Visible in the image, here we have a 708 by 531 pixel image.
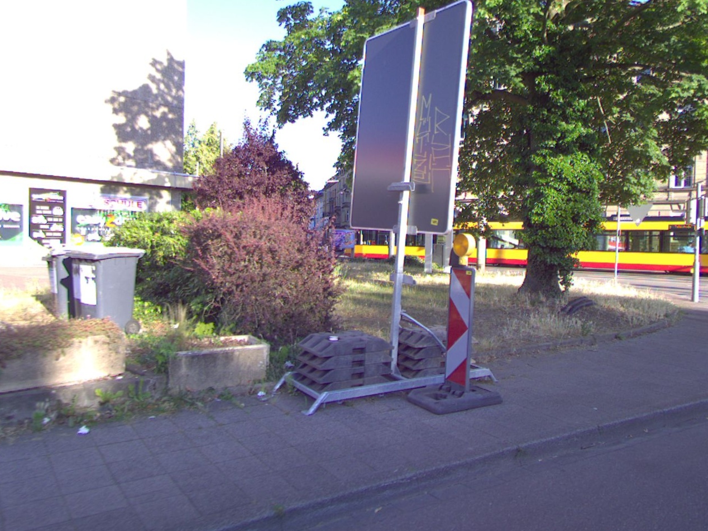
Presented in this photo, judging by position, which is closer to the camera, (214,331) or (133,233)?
(214,331)

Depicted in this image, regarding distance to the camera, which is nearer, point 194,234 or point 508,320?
point 194,234

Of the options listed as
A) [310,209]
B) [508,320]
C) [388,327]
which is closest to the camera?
[388,327]

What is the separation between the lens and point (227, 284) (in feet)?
19.8

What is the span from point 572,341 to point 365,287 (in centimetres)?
589

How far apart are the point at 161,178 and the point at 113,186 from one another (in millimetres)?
2189

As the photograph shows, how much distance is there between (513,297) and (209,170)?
275 inches

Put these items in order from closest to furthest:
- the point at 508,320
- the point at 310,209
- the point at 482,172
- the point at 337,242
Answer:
the point at 337,242
the point at 508,320
the point at 310,209
the point at 482,172

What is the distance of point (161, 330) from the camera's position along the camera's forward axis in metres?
6.89

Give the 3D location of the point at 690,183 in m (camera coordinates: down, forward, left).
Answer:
(-5.33, 38.94, -22.62)

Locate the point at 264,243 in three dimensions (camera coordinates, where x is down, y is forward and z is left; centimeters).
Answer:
(-23, 601, 98)

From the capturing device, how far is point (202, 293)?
22.5ft

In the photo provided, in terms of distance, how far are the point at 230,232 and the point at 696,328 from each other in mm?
8317

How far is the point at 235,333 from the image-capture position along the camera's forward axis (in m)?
6.17

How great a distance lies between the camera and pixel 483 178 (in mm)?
17474

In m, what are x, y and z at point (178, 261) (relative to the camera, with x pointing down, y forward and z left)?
(-0.05, 7.70, 2.48)

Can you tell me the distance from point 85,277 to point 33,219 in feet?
58.7

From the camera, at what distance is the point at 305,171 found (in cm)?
1382

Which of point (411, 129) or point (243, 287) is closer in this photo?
point (411, 129)

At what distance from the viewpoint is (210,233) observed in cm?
629

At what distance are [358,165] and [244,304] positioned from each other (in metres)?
1.92

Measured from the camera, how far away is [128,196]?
2445 centimetres

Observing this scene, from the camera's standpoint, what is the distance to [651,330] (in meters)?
9.49
